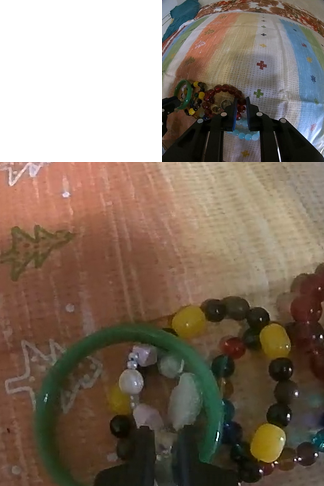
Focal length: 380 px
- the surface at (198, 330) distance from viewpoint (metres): 0.157
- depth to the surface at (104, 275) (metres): 0.169
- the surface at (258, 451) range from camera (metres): 0.130
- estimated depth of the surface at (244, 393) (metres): 0.148
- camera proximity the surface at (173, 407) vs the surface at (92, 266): surface at (173, 407)
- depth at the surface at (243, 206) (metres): 0.183
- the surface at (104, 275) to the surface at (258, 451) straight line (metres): 0.100
